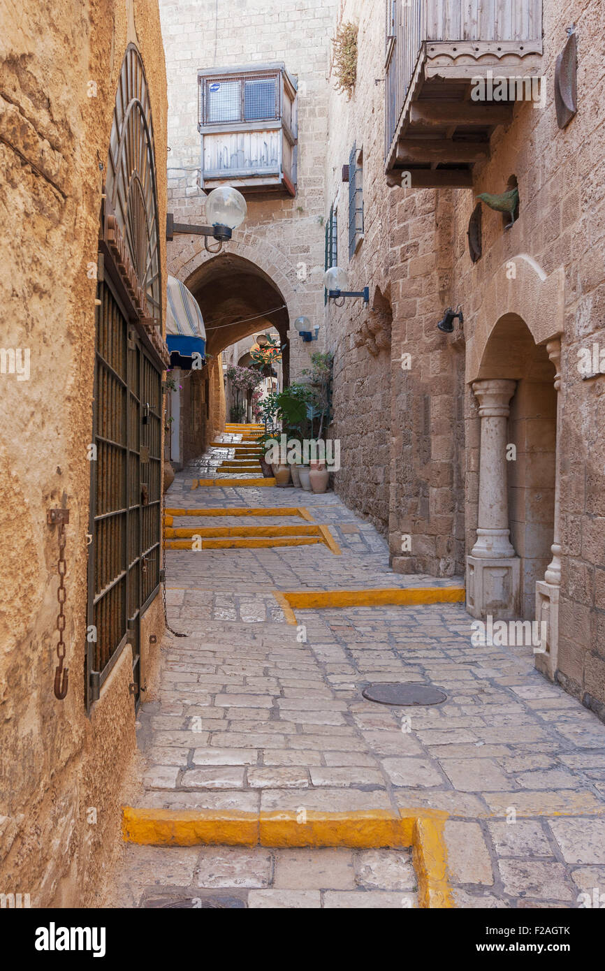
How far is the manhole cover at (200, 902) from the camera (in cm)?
237.3
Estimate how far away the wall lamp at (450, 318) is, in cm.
767.6
